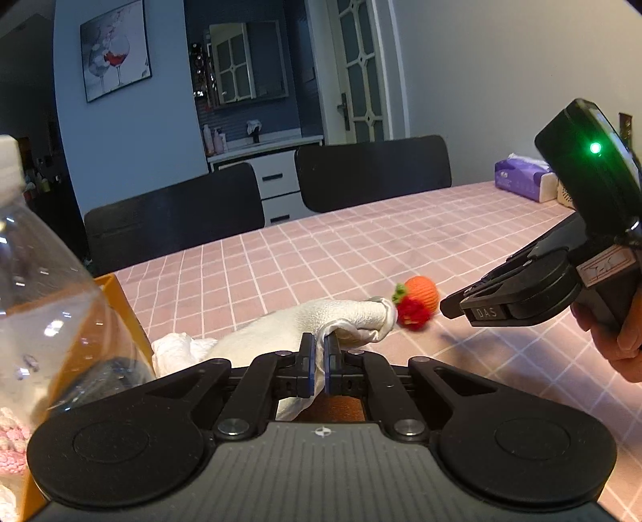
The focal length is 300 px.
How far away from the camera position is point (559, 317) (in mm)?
253

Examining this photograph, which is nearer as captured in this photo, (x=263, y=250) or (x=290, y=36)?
(x=263, y=250)

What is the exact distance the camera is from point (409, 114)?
3.441 feet

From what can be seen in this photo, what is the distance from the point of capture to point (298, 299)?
356 mm

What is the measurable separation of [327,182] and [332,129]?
129.7 centimetres

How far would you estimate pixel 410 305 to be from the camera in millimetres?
279

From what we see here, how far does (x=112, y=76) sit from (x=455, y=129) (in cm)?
180.1

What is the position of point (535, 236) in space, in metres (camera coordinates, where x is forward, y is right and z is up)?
(0.421, 0.362, 0.056)

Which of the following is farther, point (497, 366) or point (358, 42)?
point (358, 42)

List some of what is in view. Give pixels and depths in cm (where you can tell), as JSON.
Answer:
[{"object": "ball", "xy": [421, 291], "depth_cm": 27.7}, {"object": "clear plastic bottle", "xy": [44, 304]}, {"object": "strawberry", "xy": [413, 312], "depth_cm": 27.8}, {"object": "white cloth", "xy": [322, 321]}, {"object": "purple tissue pack", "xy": [522, 180], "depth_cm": 57.8}, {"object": "yellow box", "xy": [116, 304]}]

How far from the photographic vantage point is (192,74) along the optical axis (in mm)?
1403

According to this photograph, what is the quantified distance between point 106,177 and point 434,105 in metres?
1.775

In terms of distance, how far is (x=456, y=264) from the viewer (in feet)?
1.245

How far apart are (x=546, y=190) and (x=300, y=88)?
197.0cm

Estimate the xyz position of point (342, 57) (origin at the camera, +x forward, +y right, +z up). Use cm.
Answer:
(150.8, 10.8, 129.5)

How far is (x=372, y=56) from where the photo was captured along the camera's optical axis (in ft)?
4.013

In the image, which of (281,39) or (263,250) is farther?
(281,39)

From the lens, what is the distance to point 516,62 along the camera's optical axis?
1.705 ft
